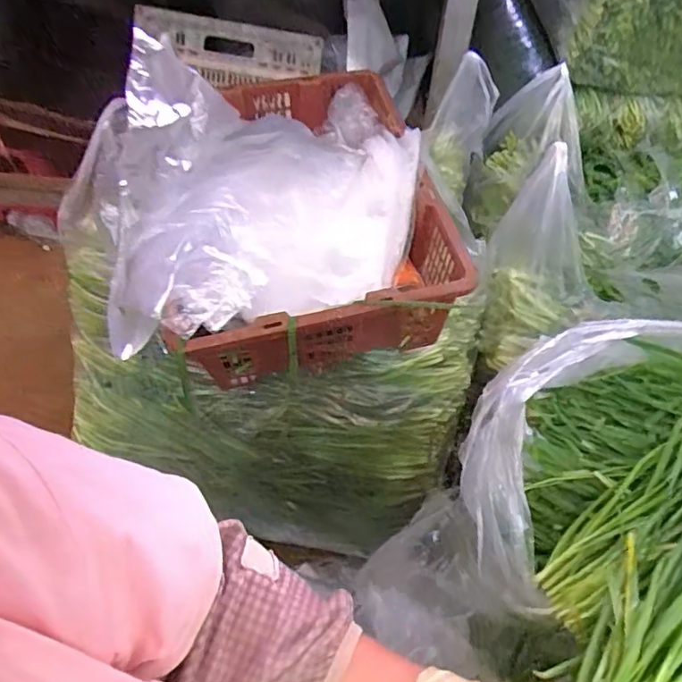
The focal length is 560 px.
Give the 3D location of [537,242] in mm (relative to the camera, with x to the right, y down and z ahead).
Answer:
(256, -128, 731)

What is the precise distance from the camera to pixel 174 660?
0.984 ft

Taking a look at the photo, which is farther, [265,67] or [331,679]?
[265,67]

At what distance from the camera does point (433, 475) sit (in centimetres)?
81.5

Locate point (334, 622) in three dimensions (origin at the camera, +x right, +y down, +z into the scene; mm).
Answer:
(-4, 174, 347)

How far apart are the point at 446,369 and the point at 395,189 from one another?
9.92 inches

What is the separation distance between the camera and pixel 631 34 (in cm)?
94.0

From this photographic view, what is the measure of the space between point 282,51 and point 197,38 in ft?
0.562

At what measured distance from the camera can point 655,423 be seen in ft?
1.927

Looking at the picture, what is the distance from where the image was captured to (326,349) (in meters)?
0.660

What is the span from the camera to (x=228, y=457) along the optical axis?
32.01 inches

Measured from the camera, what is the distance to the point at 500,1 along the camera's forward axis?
1.172 m

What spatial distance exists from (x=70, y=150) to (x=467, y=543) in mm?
1162

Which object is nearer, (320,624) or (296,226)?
(320,624)

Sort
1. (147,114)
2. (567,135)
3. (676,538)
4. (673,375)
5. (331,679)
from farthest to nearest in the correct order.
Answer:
(567,135), (673,375), (147,114), (676,538), (331,679)

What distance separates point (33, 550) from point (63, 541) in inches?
0.46

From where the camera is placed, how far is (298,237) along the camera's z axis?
660 mm

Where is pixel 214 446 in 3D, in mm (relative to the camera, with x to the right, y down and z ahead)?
(-184, 153, 811)

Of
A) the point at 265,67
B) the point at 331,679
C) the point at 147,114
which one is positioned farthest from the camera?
the point at 265,67

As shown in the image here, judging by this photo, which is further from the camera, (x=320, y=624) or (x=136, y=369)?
(x=136, y=369)

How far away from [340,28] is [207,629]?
121.0 cm

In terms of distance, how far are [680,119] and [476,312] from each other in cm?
65.8

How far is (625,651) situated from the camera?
0.356m
